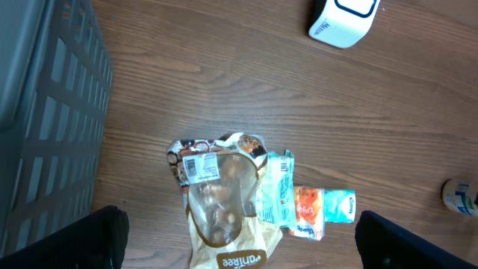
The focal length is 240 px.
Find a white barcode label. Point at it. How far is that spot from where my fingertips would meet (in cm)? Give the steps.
Where the fingertips would meet: at (237, 221), depth: about 9.5 cm
White barcode label: at (199, 164), depth: about 33.8 cm
Ahead = object depth - fingertip depth = 33.8 - 9.5 = 24.3 cm
Right of the fingertips: about -5.5 cm
Down from the fingertips: about 0.7 cm
Distance = sqrt(ahead^2 + right^2 + down^2) = sqrt(24.3^2 + (-5.5)^2 + 0.7^2) = 24.9 cm
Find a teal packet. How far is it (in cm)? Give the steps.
Location: (339, 202)
Edges: (340, 190), (340, 222)
Span in the image = 222 - 190 = 32 px
Physical span: about 5.3 cm
Depth = focal length * physical span / span in the image = 240 * 5.3 / 32 = 39.8 cm
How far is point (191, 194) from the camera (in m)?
0.347
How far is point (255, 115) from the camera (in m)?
0.401
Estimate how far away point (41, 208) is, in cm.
16.0
